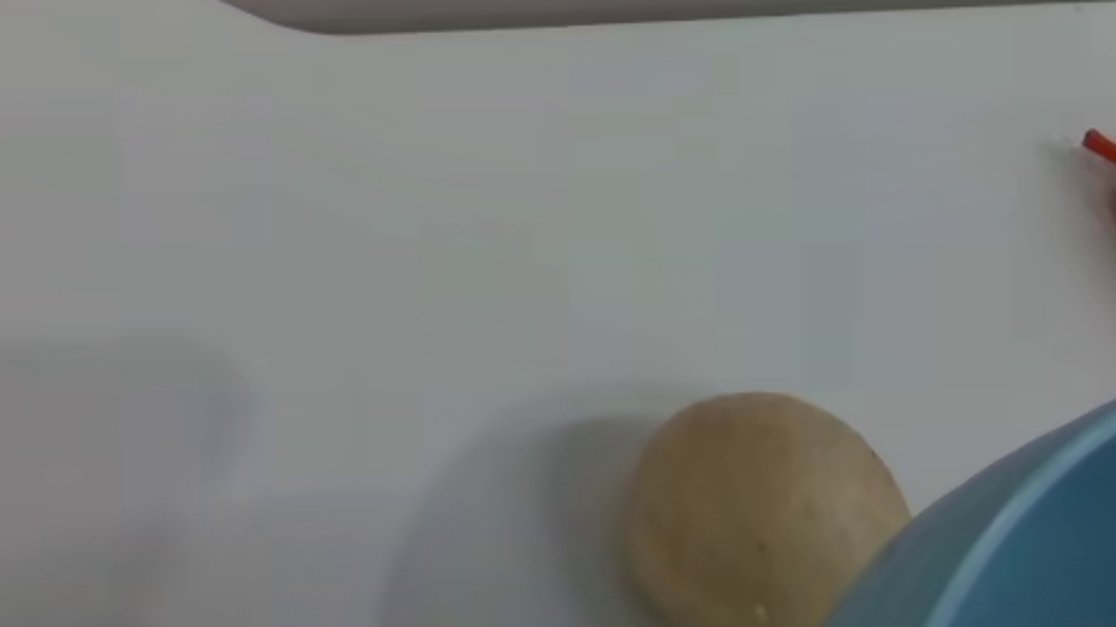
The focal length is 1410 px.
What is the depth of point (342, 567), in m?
0.303
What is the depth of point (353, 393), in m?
0.326
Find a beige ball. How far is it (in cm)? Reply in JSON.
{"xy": [762, 507], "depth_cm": 28.9}
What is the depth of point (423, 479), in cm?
32.0
